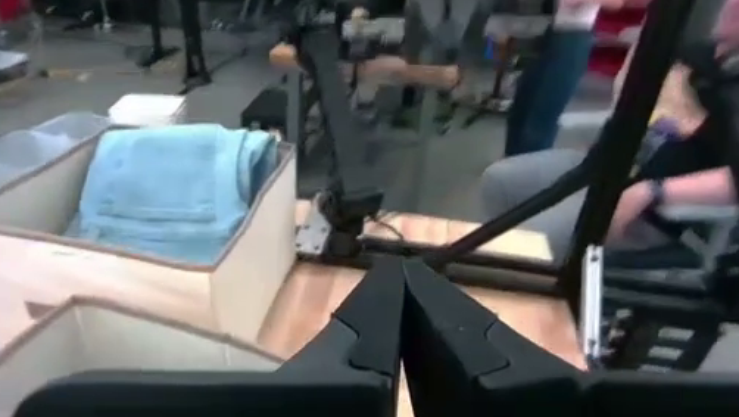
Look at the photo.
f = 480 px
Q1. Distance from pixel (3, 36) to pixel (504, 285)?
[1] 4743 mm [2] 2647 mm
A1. 1

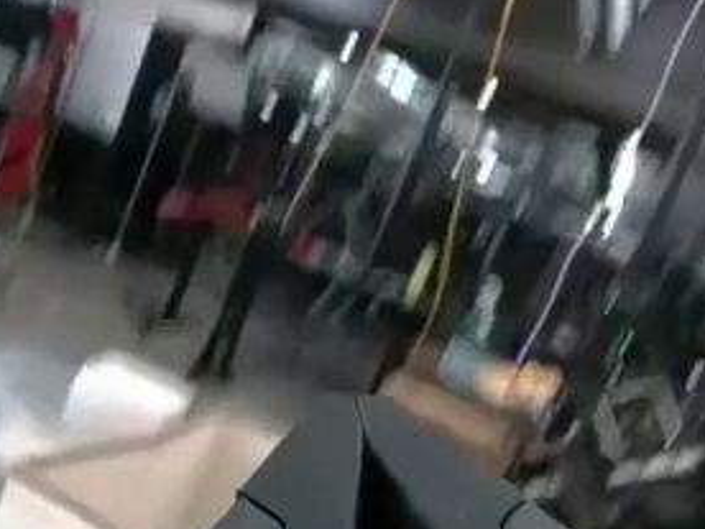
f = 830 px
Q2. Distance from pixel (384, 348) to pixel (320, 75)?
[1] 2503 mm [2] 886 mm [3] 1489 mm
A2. 3

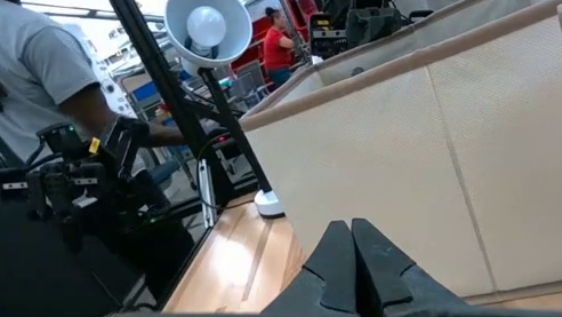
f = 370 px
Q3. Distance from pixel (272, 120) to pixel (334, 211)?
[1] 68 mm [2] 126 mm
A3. 1

